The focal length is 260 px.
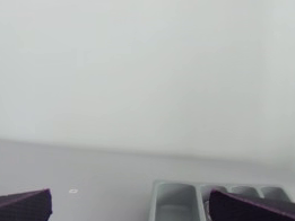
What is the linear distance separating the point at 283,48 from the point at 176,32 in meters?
0.33

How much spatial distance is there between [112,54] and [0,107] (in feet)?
1.53

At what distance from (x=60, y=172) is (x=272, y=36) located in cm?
73.1

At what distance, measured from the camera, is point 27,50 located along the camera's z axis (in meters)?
0.79

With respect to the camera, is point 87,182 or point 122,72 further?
point 122,72

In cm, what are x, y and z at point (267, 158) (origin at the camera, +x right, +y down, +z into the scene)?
(39.8, 15.2, 77.6)

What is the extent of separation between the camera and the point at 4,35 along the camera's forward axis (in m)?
0.78

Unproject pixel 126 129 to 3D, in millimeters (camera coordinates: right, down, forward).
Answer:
(-67, 58, 804)

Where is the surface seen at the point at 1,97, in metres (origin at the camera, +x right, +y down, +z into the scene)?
(-0.528, -0.056, 0.830)

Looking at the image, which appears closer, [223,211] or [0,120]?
[223,211]

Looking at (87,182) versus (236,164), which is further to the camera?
(236,164)

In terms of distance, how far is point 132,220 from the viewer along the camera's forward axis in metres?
0.46

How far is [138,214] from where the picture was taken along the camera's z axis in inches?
18.79

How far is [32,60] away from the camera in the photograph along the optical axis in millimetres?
790

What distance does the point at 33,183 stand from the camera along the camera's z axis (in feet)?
1.87

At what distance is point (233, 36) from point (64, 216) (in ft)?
2.14

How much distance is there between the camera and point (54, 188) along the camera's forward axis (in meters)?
0.55

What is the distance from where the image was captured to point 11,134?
855 mm

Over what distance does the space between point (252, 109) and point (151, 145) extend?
13.22 inches

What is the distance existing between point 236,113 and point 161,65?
0.897 feet

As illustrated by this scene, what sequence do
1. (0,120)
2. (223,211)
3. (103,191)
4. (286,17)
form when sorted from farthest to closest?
1. (0,120)
2. (286,17)
3. (103,191)
4. (223,211)

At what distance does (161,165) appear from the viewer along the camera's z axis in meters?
0.73

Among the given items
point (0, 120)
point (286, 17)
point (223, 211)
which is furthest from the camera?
point (0, 120)
